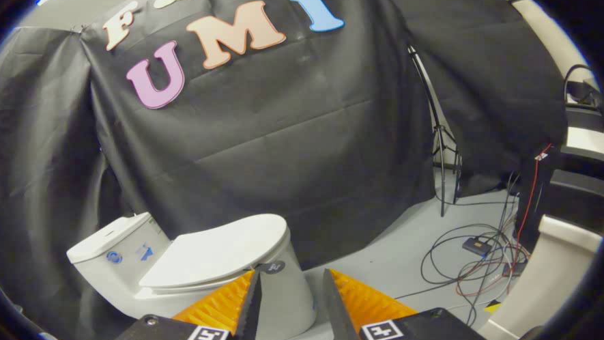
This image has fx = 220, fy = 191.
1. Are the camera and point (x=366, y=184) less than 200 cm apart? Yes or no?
Yes.
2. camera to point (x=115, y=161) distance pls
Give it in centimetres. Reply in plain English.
Seen from the camera, point (x=115, y=161) lies at a depth of 69.2 cm.
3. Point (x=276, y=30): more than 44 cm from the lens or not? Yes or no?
Yes.
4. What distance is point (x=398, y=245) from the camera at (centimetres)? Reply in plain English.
Measured from the camera, point (x=398, y=245) is 82.4 cm away.
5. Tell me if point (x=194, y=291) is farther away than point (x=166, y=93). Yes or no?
No.
